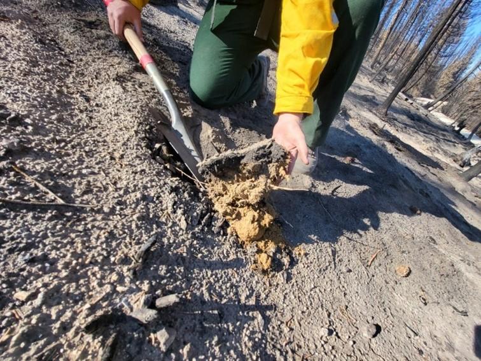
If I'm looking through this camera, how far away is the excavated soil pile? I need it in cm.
Looks like 79.4 centimetres.
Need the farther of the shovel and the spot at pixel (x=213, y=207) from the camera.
The shovel, it's more distant.
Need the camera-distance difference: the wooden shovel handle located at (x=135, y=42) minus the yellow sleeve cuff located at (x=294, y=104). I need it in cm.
Estimated 18.3 centimetres.
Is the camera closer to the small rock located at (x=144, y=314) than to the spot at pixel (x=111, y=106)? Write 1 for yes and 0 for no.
1
